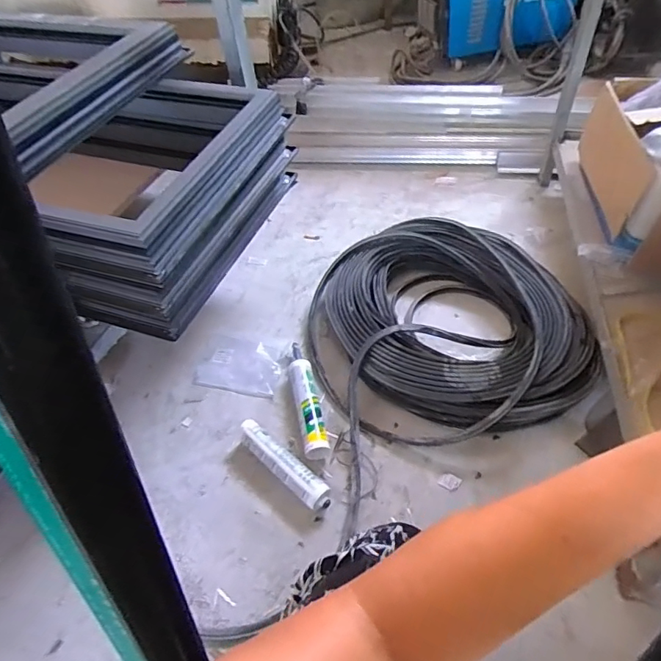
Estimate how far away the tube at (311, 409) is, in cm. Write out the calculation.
Edge pixels: (295, 342), (318, 461)
Actual span ≈ 25.4 cm
Apparent span = sqrt((318 - 295)^2 + (461 - 342)^2) = 121 px
Focal length ≈ 500 px
Distance = focal length * actual span / apparent span = 500 * 25.4 / 121 = 105.0 cm
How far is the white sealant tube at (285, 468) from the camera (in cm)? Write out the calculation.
Edge pixels: (241, 423), (328, 507)
Actual span ≈ 22.9 cm
Apparent span = sqrt((328 - 241)^2 + (507 - 423)^2) = 121 px
Distance = focal length * actual span / apparent span = 500 * 22.9 / 121 = 94.6 cm
